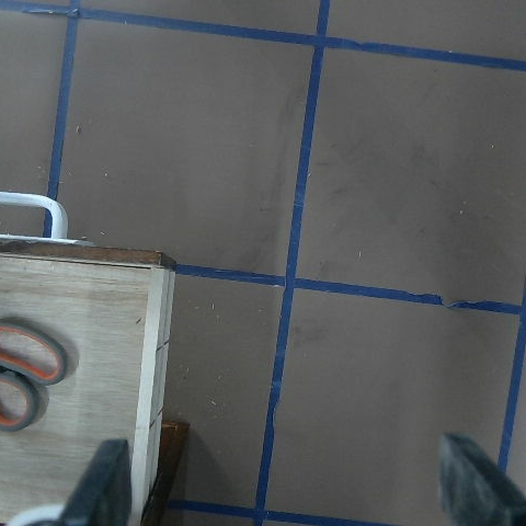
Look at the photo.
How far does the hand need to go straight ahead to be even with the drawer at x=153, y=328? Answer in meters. 0.183 m
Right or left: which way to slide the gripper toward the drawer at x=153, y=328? Left
